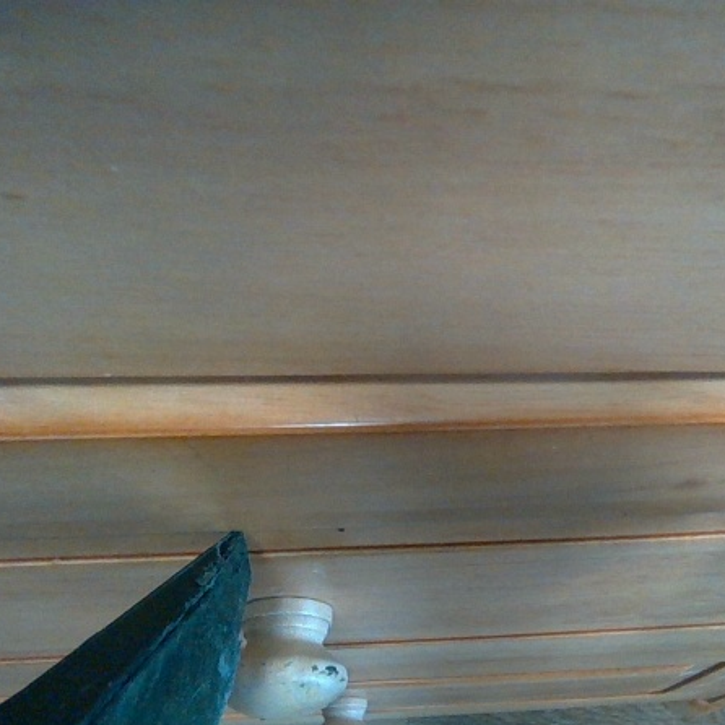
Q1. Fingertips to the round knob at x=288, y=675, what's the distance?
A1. 0.047 m.

